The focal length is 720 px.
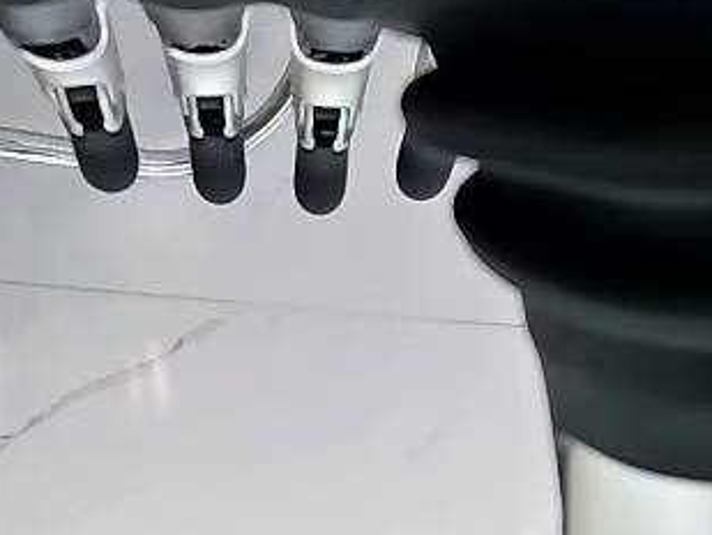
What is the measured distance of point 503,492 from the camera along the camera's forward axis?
85.0 centimetres

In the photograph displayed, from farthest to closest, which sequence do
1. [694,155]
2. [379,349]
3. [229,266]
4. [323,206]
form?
1. [379,349]
2. [229,266]
3. [323,206]
4. [694,155]

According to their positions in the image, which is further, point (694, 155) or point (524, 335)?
point (524, 335)

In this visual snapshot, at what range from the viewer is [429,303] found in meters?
0.72

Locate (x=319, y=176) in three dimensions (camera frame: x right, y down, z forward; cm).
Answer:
(-0.9, -2.1, 17.2)

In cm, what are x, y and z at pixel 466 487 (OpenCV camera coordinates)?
(12.9, 26.3, 83.3)

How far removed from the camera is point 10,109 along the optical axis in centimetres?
54.0

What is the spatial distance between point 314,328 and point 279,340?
0.117 feet

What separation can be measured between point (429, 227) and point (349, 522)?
0.36 m

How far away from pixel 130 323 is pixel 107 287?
0.04 meters

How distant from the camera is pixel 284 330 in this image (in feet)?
2.24

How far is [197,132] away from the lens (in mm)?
160

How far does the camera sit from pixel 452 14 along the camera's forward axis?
2.52 inches

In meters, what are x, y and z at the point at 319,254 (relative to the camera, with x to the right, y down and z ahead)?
(-0.037, -0.010, 0.664)

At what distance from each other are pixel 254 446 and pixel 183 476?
3.06 inches

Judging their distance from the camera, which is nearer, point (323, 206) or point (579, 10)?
point (579, 10)

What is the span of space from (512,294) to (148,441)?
1.302ft

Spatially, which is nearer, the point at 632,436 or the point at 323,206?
the point at 632,436

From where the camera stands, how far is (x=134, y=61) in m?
0.56

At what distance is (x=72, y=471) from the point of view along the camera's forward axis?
2.192 ft

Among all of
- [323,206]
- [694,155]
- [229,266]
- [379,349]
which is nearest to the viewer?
[694,155]

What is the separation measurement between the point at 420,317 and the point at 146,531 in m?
0.36

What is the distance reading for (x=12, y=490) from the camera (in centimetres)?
65.6
